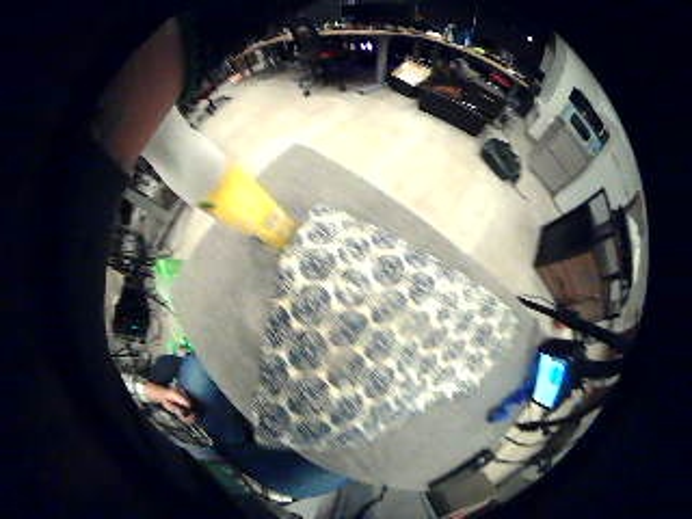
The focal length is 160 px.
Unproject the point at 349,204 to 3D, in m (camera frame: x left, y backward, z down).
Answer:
(0.003, -0.240, -0.069)

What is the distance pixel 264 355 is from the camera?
11.7 centimetres

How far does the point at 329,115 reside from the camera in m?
1.132

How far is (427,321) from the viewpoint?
0.151 metres

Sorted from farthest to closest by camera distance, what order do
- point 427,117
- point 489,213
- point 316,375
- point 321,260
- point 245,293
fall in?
point 427,117, point 489,213, point 245,293, point 321,260, point 316,375

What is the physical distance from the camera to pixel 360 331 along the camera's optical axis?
13.8 cm

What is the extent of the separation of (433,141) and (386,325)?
4.367ft

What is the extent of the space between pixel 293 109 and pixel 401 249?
6.085ft

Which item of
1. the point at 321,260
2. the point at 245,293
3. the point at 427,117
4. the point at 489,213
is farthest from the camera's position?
the point at 427,117

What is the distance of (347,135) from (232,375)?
1.357 metres

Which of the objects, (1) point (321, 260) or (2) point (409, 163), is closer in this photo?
(1) point (321, 260)

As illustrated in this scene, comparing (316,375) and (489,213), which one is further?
(489,213)

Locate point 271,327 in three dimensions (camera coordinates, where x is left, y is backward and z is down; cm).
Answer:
(6.9, -12.4, 6.8)

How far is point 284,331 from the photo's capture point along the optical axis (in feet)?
0.406

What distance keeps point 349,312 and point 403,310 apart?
0.054m

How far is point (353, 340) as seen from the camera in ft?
0.441

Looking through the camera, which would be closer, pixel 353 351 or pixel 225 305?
pixel 353 351

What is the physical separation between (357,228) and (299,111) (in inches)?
67.52

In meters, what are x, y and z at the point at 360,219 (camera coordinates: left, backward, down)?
(-0.013, -0.232, -0.044)

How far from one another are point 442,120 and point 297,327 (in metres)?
1.724

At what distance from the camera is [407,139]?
3.250ft

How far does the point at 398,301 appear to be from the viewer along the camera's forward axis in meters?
0.151

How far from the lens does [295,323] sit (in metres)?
0.129
